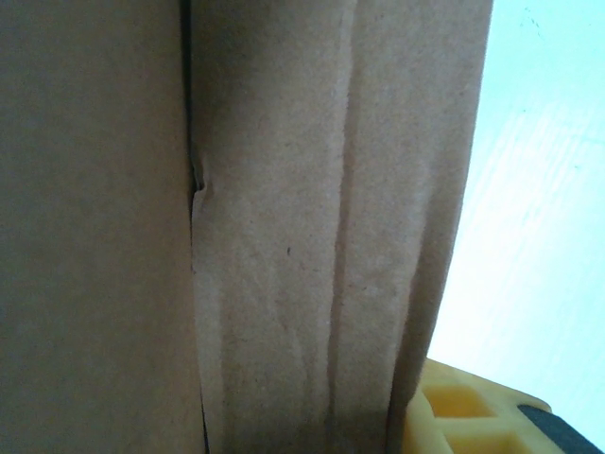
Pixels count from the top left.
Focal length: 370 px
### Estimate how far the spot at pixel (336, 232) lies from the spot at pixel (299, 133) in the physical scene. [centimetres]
1.7 centimetres

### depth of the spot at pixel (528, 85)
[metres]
0.143 metres

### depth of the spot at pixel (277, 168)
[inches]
2.4 inches

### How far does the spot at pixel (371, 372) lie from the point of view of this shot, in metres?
0.069 metres

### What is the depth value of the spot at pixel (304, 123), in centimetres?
6.0 centimetres

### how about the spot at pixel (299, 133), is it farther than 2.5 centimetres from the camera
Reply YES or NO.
YES

